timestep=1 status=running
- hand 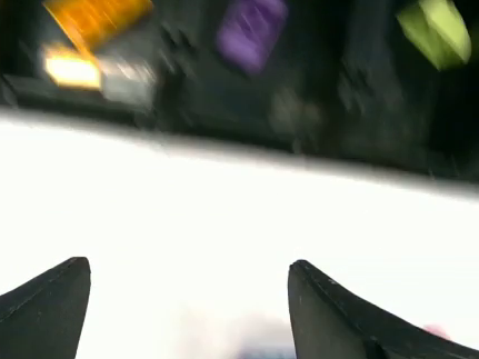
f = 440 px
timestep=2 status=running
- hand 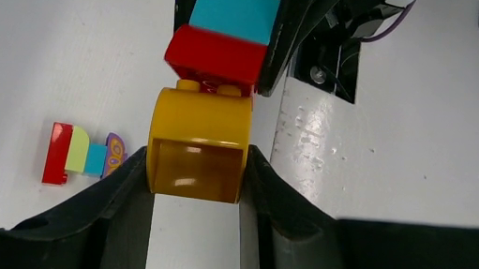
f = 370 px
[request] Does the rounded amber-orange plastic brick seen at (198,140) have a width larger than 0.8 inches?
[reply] yep
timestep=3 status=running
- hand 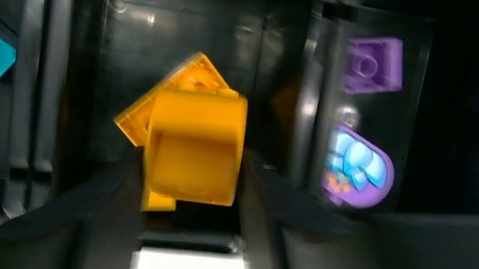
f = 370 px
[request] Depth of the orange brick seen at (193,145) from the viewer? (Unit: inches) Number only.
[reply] 5.0
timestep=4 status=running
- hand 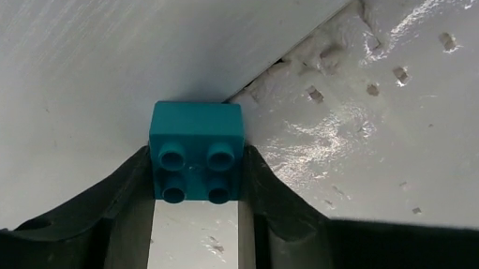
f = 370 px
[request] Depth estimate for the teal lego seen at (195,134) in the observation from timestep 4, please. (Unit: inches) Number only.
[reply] 4.8
